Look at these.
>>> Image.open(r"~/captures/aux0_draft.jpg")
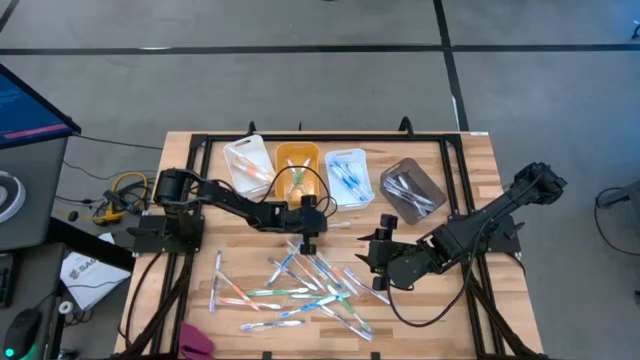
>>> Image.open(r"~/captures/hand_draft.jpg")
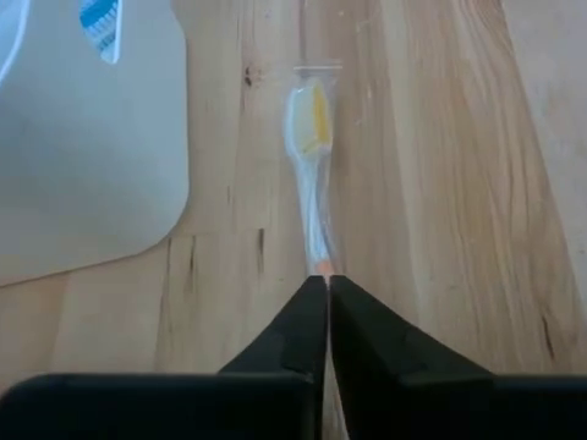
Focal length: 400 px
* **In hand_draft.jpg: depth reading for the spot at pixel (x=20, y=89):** 0.08m
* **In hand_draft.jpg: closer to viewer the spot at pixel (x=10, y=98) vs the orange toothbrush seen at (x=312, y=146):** The spot at pixel (x=10, y=98)
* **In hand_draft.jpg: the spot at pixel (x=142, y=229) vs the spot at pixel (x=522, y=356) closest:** The spot at pixel (x=522, y=356)
